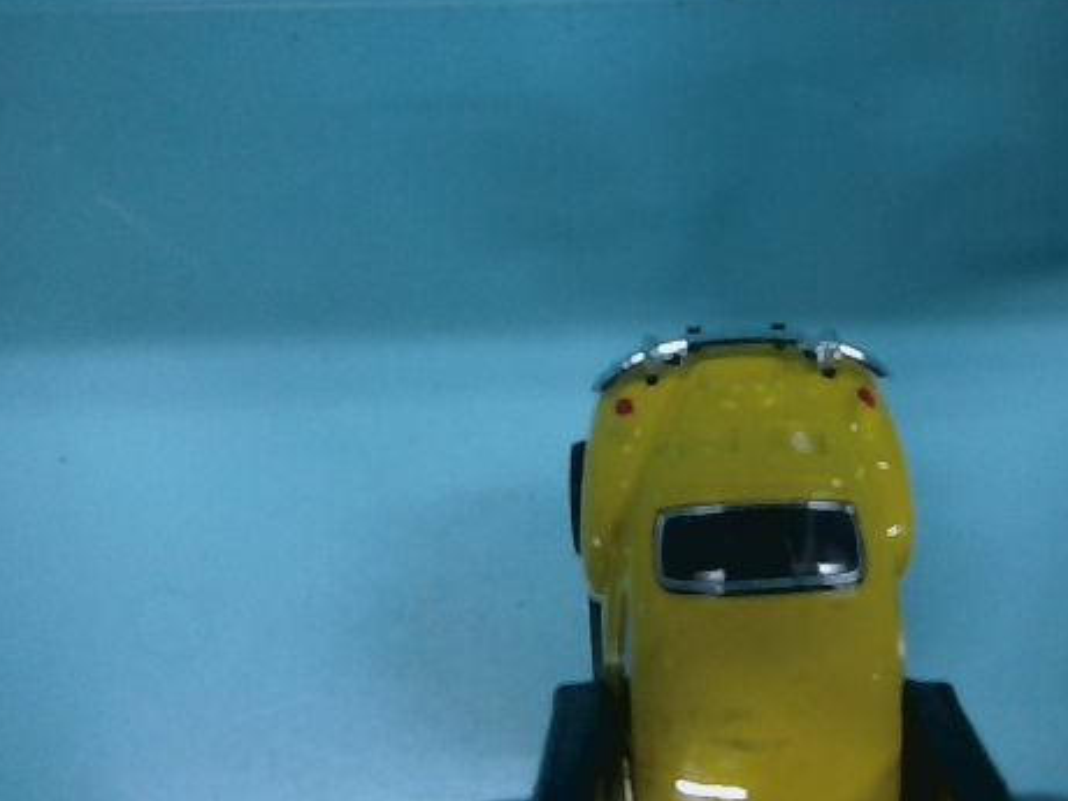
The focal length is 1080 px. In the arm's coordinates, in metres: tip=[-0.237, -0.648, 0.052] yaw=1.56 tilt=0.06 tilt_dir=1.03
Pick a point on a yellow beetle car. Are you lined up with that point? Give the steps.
Yellow beetle car: at (744, 491)
Spot straight below the gripper: (752, 746)
Gap right in the picture ≈ -0.001 m
Gap up in the picture ≈ 0.042 m
Picture right, in the arm's axes = (cos(yaw), sin(yaw)) = (cos(1.56), sin(1.56)) = (0.011, 1.000)
Picture up, in the arm's axes = (-sin(yaw), cos(yaw)) = (-1.000, 0.011)
Move = gap right × picture right + gap up × picture up = -0.001 × (0.011, 1.000) + 0.042 × (-1.000, 0.011) = (-0.042, -0.001) m
Target = tip + move = (-0.237, -0.648) + (-0.042, -0.001) = (-0.279, -0.649) m
Length of the move = √((-0.042)² + (-0.001)²) = 0.042 m
Lined up (within 0.02 m)? 0.042 ≥ 0.02, so no
